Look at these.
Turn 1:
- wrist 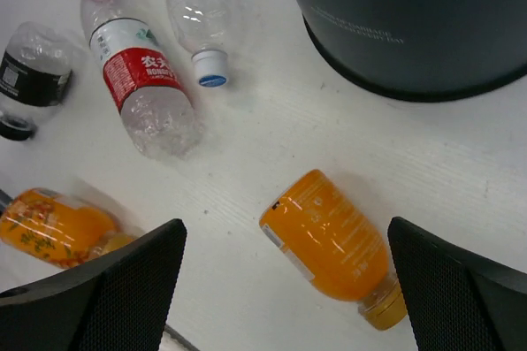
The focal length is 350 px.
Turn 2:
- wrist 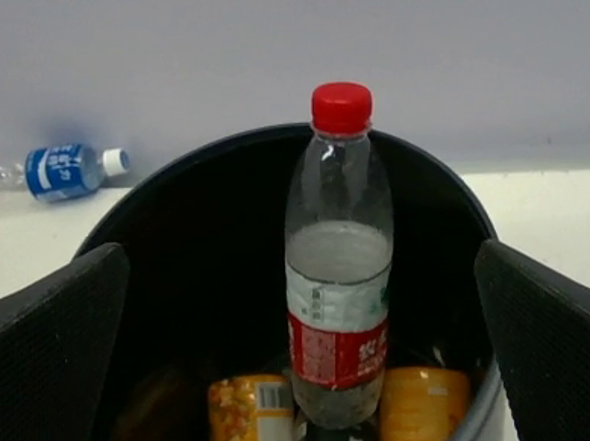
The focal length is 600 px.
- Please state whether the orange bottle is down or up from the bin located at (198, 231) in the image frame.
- down
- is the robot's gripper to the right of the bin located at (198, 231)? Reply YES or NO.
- YES
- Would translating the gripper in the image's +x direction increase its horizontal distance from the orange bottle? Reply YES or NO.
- YES
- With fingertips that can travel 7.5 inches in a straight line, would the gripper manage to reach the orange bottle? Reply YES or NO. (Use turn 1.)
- YES
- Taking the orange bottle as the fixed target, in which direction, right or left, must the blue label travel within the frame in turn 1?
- right
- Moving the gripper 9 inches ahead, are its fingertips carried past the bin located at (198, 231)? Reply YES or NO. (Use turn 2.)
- YES
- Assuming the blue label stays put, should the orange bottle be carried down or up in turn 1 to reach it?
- up
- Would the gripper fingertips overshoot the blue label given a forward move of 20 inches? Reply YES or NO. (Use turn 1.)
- YES
